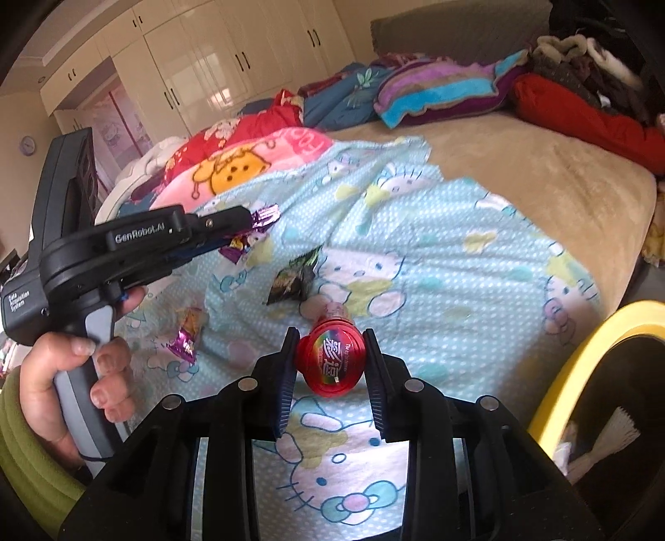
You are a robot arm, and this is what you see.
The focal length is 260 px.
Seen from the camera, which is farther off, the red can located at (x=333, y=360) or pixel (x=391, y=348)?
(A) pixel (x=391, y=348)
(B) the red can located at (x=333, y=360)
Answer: (A) pixel (x=391, y=348)
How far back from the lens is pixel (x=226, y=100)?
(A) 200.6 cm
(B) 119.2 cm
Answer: (A) 200.6 cm
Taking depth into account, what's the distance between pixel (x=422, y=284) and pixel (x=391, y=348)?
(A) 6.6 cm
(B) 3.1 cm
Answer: (A) 6.6 cm
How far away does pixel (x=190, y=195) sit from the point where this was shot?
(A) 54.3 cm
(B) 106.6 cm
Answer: (A) 54.3 cm
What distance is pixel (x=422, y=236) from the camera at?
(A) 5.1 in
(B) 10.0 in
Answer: (B) 10.0 in
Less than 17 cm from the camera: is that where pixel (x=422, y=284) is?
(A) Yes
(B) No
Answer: (B) No
